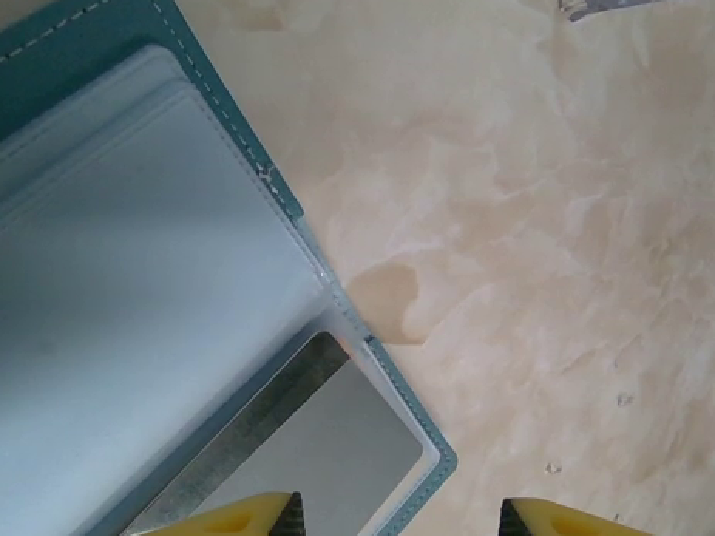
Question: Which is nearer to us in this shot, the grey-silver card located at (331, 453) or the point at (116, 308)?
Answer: point at (116, 308)

